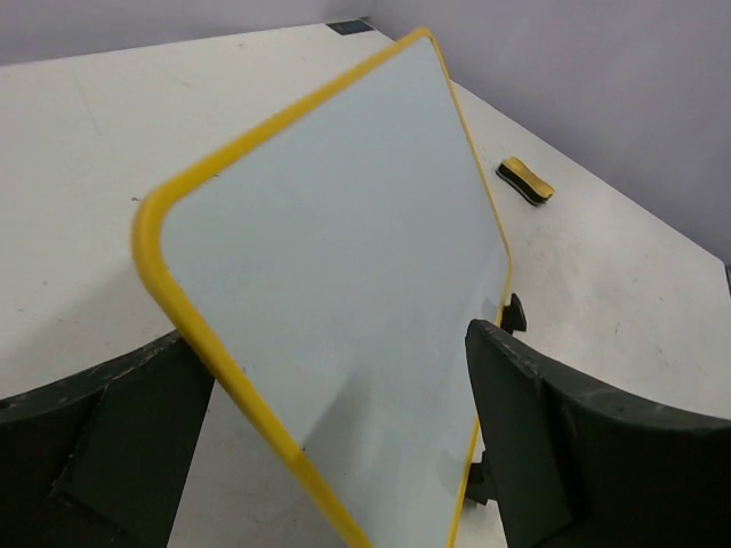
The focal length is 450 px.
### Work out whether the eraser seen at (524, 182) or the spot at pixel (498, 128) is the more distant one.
spot at pixel (498, 128)

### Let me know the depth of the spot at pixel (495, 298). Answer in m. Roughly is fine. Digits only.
0.35

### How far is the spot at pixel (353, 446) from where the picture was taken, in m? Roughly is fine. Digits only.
0.17

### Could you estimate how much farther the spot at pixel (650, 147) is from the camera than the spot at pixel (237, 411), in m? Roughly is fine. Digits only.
0.44

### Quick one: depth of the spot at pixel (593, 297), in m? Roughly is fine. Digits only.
0.47

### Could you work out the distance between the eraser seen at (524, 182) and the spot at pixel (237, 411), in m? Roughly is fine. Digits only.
0.45

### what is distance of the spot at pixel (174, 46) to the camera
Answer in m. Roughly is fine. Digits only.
0.48

